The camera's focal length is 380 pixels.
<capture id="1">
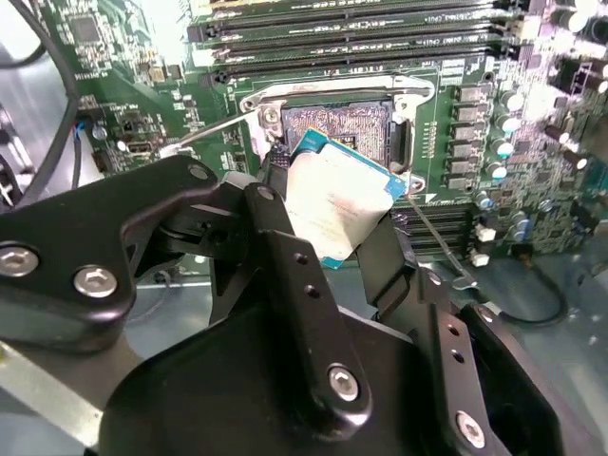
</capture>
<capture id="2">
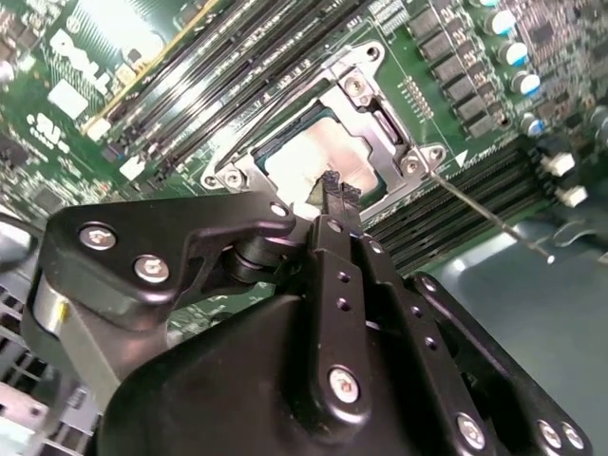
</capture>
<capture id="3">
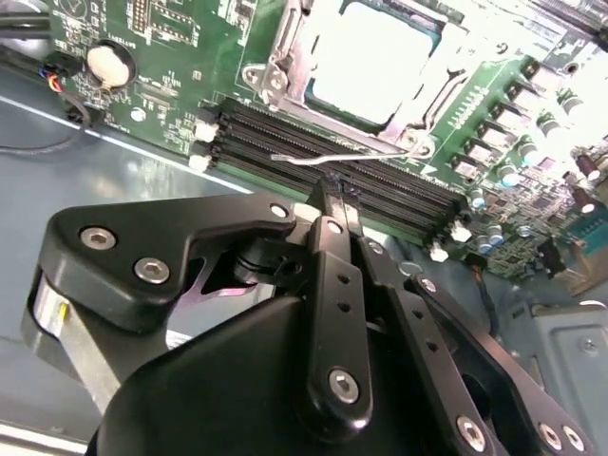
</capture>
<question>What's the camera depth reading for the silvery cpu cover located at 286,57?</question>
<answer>Roughly 16.5 centimeters</answer>
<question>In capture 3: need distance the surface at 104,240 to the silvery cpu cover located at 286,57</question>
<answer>Roughly 12.5 centimeters</answer>
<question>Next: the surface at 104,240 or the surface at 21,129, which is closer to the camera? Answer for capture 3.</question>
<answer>The surface at 104,240</answer>
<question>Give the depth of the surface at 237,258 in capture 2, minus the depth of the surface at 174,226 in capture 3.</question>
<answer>2.3 centimeters</answer>
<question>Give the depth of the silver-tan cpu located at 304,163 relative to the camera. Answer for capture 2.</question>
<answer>Roughly 17.2 centimeters</answer>
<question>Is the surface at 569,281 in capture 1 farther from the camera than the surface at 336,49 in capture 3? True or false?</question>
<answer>True</answer>
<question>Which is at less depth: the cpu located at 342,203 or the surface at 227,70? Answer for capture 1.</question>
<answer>The cpu located at 342,203</answer>
